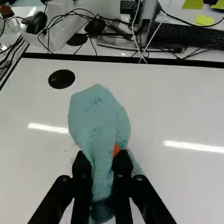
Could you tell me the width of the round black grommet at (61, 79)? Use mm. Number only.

87

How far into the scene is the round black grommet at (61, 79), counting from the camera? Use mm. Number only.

398

